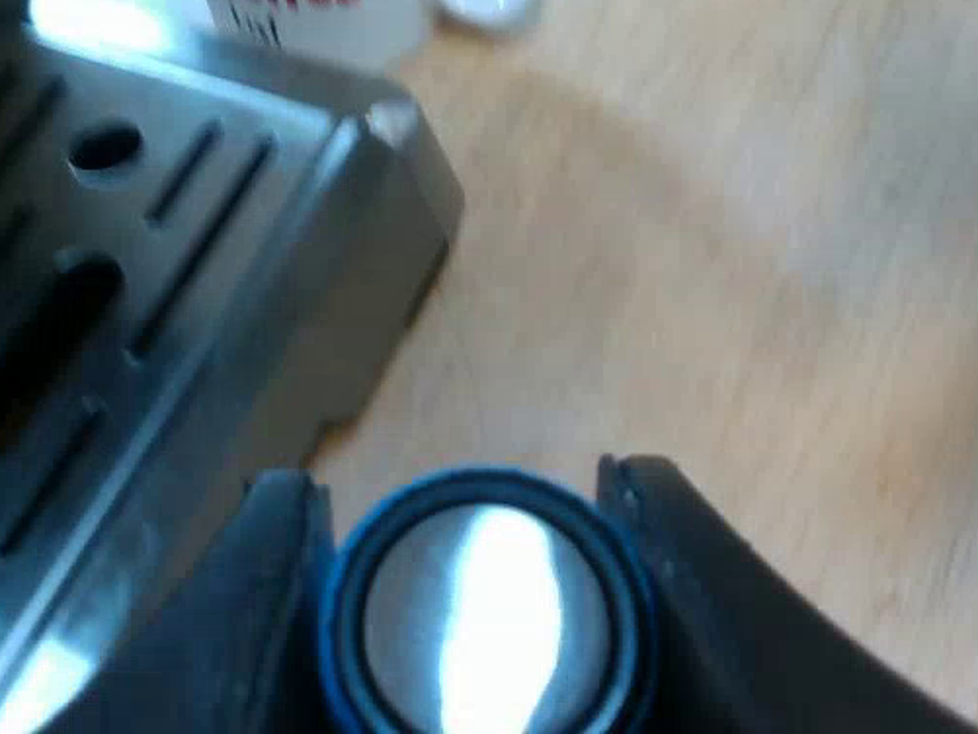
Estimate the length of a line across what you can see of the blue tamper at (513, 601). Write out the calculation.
Real span ~ 2.5 cm
Opposite edges: (323, 601), (652, 601)
Apparent span = 652 - 323 = 329 px
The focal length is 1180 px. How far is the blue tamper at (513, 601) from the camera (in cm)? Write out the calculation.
Distance = focal length * real span / apparent span = 1180 * 2.5 / 329 = 9.0 cm
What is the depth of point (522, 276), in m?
0.332
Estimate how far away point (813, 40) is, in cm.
37.0
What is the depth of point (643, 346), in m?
0.315
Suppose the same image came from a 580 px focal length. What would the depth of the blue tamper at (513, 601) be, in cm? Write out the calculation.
Distance = focal length * real span / apparent span = 580 * 2.5 / 329 = 4.4 cm
